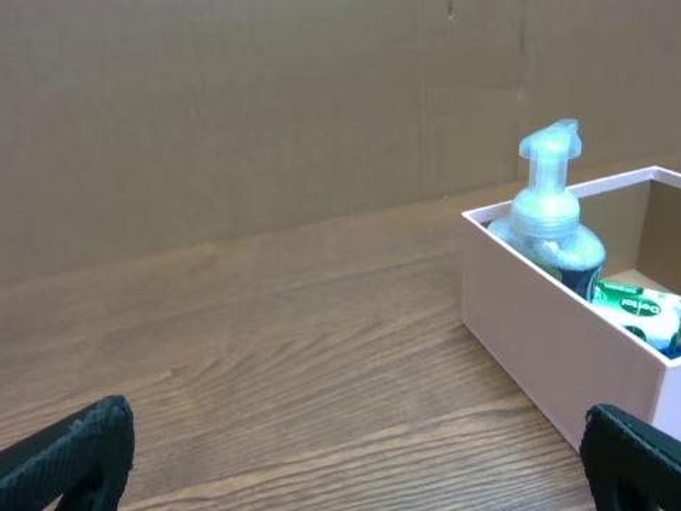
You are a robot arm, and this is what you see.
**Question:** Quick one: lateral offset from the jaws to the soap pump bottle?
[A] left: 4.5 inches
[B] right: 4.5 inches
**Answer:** [B]

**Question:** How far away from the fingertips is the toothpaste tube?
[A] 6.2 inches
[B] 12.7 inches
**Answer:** [B]

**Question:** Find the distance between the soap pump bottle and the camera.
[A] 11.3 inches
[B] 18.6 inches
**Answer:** [A]

